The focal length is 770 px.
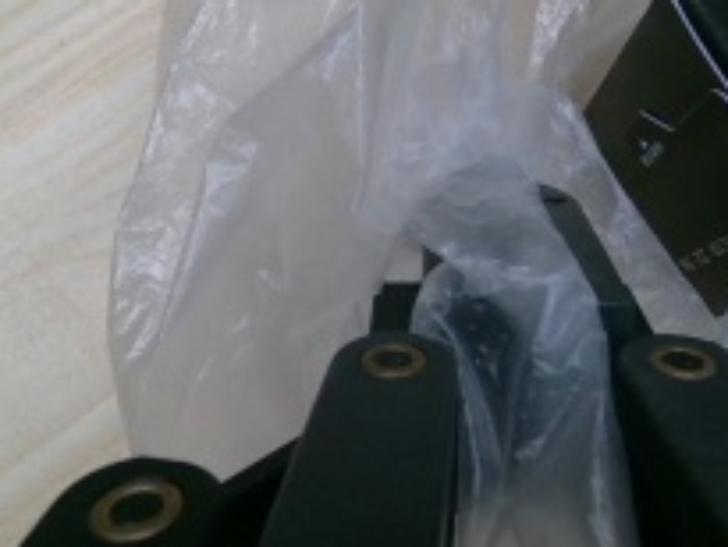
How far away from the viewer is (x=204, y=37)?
0.155 metres

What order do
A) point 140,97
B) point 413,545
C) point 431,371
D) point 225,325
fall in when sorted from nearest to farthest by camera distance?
point 413,545 → point 431,371 → point 225,325 → point 140,97

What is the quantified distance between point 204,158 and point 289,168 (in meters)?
0.018

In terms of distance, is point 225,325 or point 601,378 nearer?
point 601,378

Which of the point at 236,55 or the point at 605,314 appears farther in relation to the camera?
the point at 236,55

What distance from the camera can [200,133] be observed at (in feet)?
0.480

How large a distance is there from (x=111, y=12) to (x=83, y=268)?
2.13 inches

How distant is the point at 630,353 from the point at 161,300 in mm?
88

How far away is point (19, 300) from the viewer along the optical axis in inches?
5.92

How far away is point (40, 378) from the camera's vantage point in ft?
0.483

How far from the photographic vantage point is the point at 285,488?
0.062 metres

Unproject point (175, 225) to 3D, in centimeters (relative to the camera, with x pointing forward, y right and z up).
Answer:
(14.1, -3.3, 0.9)

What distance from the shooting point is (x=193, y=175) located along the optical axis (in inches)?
5.64

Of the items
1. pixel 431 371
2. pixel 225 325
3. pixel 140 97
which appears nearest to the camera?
pixel 431 371

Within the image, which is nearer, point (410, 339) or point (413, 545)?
point (413, 545)

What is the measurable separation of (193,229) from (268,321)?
2.2cm

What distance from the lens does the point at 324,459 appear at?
0.211ft

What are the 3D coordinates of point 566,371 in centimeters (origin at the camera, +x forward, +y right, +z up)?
(8.1, 2.2, -1.0)

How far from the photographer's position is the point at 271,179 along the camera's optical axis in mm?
138

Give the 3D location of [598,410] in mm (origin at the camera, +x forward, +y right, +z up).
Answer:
(78, 24, -14)

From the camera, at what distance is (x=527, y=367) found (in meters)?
0.084

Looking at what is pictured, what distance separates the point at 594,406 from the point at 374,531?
0.032 metres

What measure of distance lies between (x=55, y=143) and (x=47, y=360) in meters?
0.042
